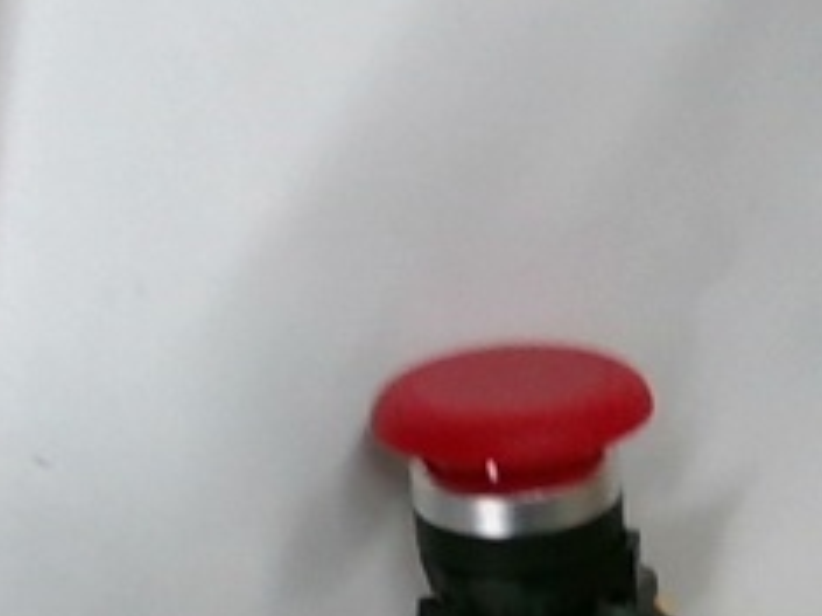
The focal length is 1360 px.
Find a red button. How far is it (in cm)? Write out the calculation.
Pixel: (522, 414)
Edge pixels: (376, 431), (651, 406)
Size in pixels = sqrt((651 - 376)^2 + (431 - 406)^2) = 276 px
Physical size ≈ 4.1 cm
Distance from the camera = focal length * physical size / size in pixels = 1360 * 4.1 / 276 = 20.2 cm
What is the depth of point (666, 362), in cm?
22.0
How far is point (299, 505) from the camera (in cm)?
21.6
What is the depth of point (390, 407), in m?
0.201
